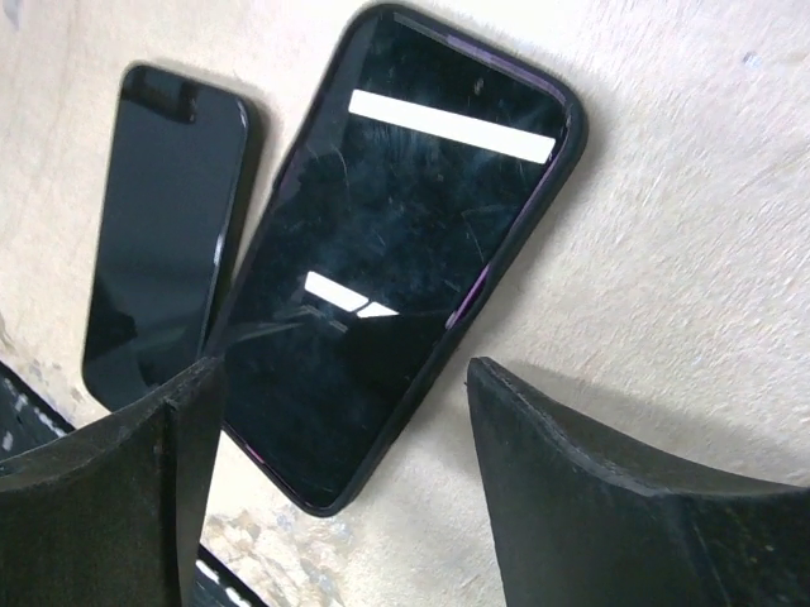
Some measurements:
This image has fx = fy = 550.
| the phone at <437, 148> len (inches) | 6.0 |
